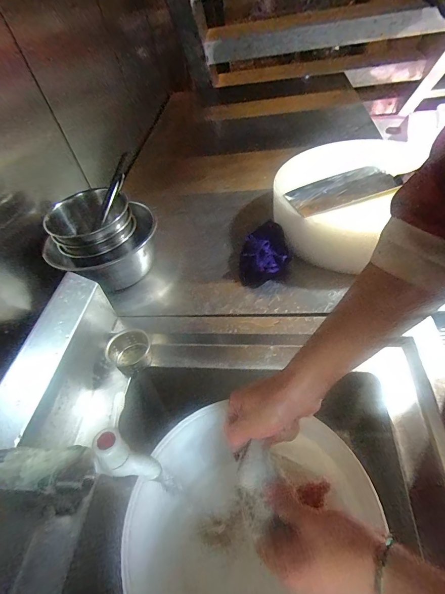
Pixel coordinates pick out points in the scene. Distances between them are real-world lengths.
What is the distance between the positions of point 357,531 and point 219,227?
0.650 meters

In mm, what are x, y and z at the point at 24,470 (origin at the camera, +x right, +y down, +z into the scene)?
(-177, 155, 287)

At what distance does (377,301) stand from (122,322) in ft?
1.500

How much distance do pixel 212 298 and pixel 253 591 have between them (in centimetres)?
45.4

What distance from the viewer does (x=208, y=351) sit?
549 mm

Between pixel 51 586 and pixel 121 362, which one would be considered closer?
pixel 51 586

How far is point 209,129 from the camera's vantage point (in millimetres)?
1315

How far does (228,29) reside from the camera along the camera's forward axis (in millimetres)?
1353

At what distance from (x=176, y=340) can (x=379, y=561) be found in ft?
1.340

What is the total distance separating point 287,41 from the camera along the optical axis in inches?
51.74

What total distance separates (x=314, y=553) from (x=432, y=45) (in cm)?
205.4

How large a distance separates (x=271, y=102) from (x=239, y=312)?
3.895 feet

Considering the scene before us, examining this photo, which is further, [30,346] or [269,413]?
[30,346]

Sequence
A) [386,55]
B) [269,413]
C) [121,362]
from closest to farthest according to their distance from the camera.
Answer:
1. [269,413]
2. [121,362]
3. [386,55]

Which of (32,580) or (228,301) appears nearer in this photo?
(32,580)

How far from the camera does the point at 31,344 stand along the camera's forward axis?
469 millimetres

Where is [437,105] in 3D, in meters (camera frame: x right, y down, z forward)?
(1.355, -1.208, 2.025)

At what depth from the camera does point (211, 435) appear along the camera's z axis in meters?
0.478

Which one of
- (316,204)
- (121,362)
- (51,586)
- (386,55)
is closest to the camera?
(51,586)

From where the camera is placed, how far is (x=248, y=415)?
1.052ft

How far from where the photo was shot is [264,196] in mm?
850

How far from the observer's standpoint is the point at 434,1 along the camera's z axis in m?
1.298

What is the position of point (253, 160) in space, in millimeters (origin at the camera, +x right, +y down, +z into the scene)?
(96, -419, 988)
